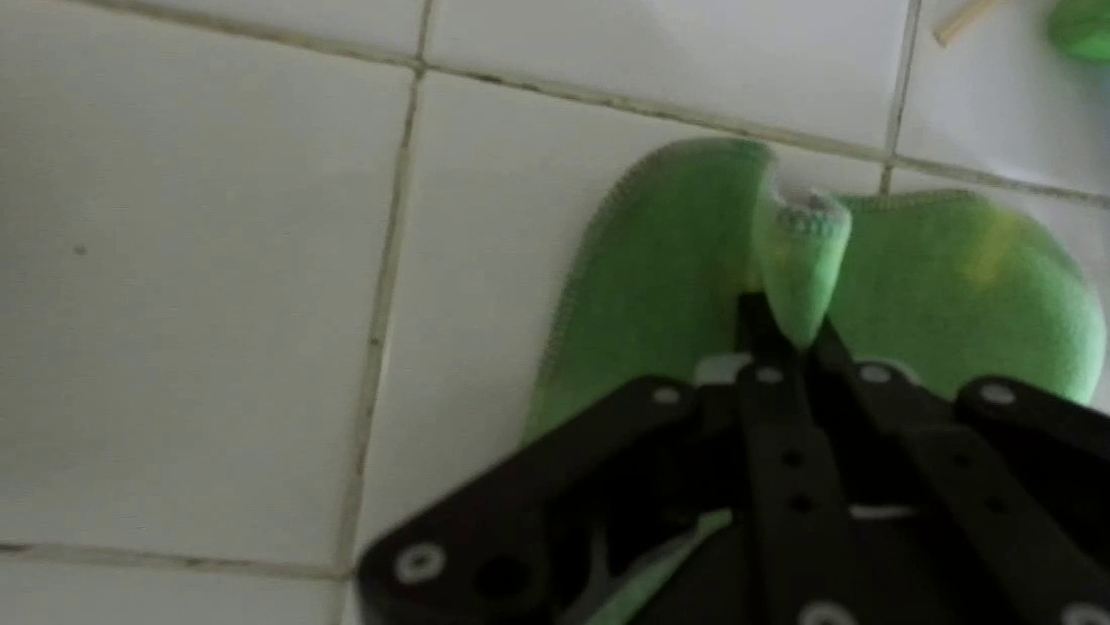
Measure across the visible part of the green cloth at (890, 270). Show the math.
True size: about 12.5 cm
Edges: (563, 293), (1070, 258)
Size in the image = sqrt((1070 - 563)^2 + (293 - 258)^2) = 508 px
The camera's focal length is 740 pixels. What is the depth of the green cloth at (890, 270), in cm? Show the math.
Depth = focal length * true size / size in the image = 740 * 12.5 / 508 = 18.2 cm
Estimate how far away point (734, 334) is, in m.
0.17
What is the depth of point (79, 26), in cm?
14.6
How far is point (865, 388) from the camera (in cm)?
12.4
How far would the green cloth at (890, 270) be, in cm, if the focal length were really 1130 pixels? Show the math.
Depth = focal length * true size / size in the image = 1130 * 12.5 / 508 = 27.8 cm
